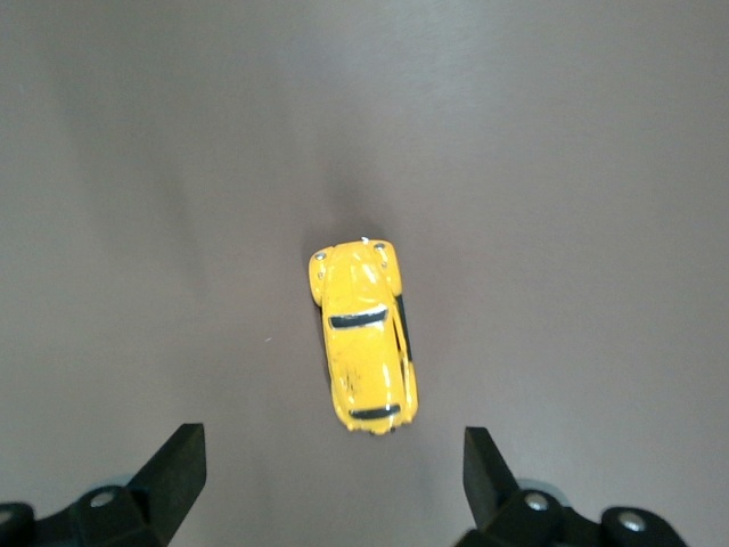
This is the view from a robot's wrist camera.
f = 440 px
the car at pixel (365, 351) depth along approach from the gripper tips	5.5 centimeters
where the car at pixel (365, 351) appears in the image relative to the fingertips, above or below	above
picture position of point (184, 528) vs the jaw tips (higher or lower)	lower
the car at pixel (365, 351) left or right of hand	right
